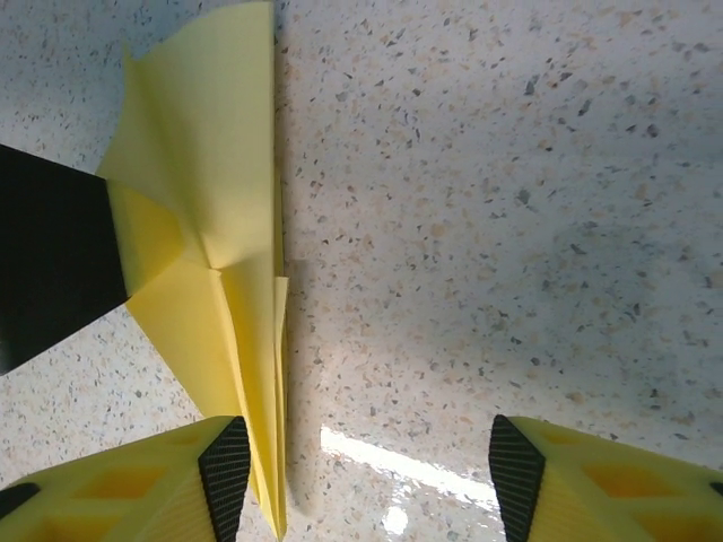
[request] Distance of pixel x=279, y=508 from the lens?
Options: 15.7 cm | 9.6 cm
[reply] 15.7 cm
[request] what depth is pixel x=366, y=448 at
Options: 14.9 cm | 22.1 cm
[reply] 14.9 cm
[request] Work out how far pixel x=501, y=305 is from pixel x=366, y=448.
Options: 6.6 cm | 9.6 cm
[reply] 6.6 cm
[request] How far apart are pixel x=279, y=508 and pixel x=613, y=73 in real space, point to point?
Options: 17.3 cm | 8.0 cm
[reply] 17.3 cm
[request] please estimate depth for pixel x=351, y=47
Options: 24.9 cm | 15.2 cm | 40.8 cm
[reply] 15.2 cm
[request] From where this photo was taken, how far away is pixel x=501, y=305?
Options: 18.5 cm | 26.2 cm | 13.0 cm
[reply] 13.0 cm
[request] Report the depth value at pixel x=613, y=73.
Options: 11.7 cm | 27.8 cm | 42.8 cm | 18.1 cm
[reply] 11.7 cm
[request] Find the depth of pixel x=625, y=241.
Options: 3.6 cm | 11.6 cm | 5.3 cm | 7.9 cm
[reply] 11.6 cm
